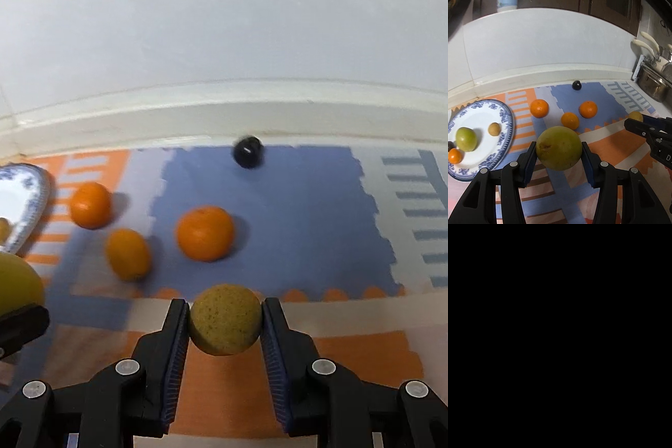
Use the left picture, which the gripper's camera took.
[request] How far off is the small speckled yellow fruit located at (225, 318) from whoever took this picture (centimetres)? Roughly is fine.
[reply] 10 centimetres
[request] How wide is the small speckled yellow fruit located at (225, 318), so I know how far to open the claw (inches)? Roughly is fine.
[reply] 1 inch
